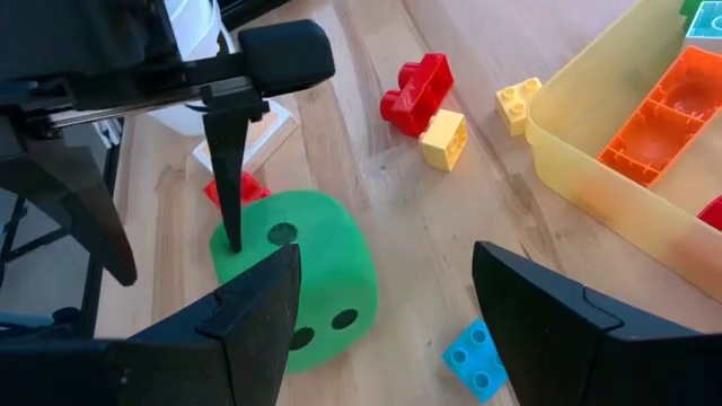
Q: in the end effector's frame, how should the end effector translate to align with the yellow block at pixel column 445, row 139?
Right by 5 cm, up by 1 cm

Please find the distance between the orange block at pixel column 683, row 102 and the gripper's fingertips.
Roughly 21 cm

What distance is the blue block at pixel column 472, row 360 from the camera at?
Roughly 20 cm

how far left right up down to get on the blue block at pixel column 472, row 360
Right by 5 cm, down by 10 cm

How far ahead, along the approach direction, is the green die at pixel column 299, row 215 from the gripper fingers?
Roughly 10 cm

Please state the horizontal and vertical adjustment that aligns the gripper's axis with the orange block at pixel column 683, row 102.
Right by 17 cm, up by 4 cm

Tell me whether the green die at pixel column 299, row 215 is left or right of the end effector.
Left

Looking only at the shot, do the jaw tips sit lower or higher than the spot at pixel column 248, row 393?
Higher

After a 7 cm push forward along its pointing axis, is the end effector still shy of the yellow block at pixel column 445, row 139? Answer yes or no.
Yes

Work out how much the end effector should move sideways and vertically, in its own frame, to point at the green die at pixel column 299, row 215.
Left by 4 cm, down by 3 cm

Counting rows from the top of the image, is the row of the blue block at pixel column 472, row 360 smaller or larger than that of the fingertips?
Larger

